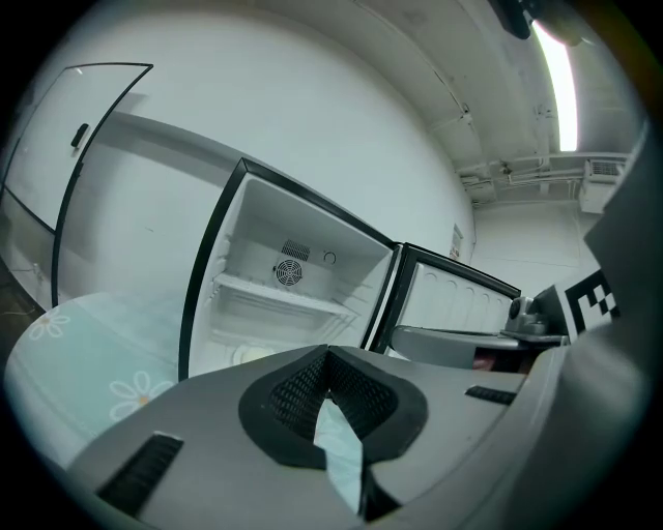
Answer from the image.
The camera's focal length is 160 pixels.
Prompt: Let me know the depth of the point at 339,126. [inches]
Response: Roughly 31.3 in.

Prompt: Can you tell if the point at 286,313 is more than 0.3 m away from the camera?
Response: Yes.

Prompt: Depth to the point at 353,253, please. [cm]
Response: Roughly 48.7 cm.

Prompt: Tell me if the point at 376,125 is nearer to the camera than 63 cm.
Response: No.

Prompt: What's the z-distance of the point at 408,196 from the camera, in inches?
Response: Roughly 45.3 in.

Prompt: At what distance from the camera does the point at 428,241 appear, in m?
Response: Roughly 1.352 m.

